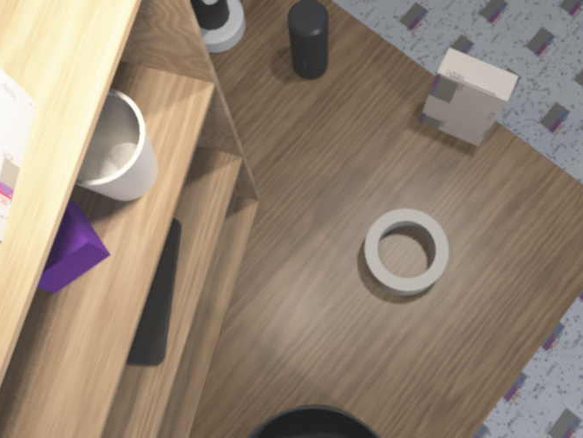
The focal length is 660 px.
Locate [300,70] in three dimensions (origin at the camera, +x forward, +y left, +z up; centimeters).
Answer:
(94.4, -1.3, 21.2)

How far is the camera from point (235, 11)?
96.1 cm

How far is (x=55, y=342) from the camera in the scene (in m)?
0.510

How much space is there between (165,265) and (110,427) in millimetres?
173

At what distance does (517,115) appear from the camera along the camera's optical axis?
1.802m

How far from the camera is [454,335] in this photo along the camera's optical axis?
0.872 m

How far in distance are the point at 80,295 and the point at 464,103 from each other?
0.539 metres

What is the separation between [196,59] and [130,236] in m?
0.150

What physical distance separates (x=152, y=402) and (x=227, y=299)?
0.233 m

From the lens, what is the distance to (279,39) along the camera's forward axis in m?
0.986

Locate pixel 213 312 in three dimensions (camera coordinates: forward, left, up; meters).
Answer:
(0.889, 0.105, -0.126)

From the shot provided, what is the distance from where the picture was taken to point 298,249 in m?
0.909

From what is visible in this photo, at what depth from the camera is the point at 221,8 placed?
0.919 m

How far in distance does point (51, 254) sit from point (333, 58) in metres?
0.612

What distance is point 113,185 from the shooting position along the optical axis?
1.538 ft

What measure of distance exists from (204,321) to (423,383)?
302 mm

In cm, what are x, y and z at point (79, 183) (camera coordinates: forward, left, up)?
(45.4, 14.5, 2.4)

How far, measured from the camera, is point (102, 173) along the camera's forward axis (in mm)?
537
